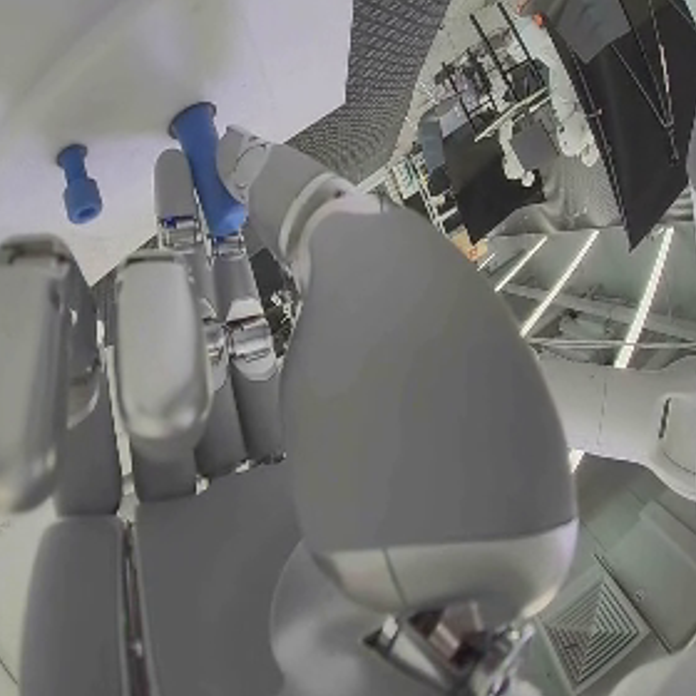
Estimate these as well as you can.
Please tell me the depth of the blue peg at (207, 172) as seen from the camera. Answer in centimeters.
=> Depth: 11.4 cm.
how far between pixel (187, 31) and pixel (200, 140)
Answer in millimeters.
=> Around 37 mm, point to point.
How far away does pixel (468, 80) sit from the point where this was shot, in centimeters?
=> It's roughly 229.8 cm from the lens.
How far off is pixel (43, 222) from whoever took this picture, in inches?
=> Its depth is about 4.1 in.
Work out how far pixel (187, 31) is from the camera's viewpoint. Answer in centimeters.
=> Depth: 7.7 cm.
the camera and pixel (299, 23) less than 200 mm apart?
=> yes
